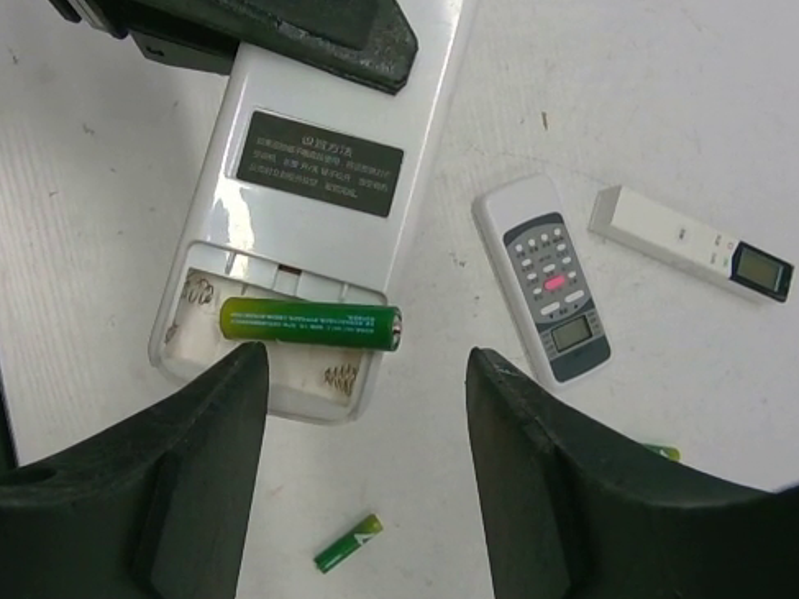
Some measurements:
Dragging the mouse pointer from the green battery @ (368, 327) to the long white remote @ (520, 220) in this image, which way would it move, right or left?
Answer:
right
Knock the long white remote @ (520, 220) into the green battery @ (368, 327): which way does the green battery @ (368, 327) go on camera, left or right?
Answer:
left
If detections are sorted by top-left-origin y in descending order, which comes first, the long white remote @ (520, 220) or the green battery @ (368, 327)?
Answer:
the green battery
